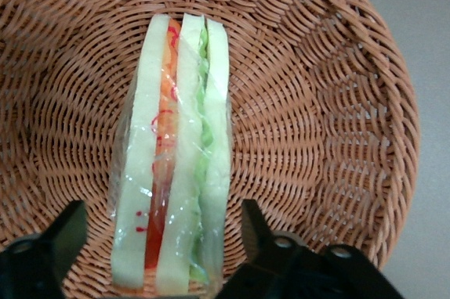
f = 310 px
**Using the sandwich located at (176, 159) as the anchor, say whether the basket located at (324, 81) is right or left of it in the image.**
right

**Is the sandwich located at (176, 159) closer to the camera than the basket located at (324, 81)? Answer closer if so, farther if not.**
closer

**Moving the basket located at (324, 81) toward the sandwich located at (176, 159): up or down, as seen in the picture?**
down

